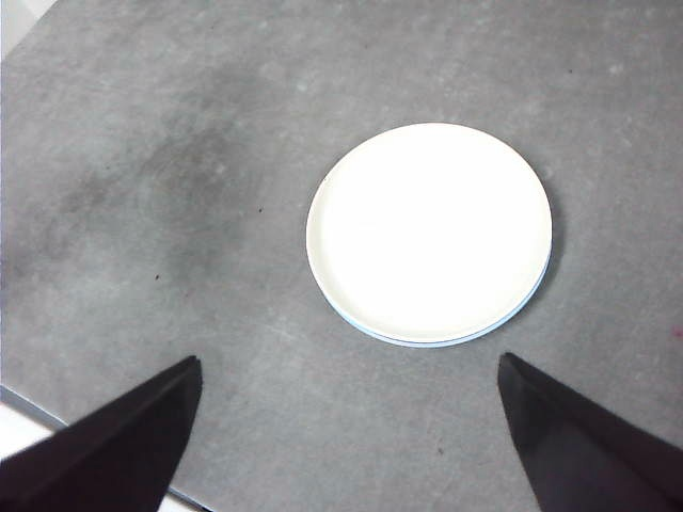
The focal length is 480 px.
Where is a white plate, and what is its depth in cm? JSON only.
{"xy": [430, 228], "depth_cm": 43.3}
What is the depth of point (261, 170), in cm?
51.2
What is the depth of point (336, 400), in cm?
38.7
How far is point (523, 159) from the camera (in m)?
0.45
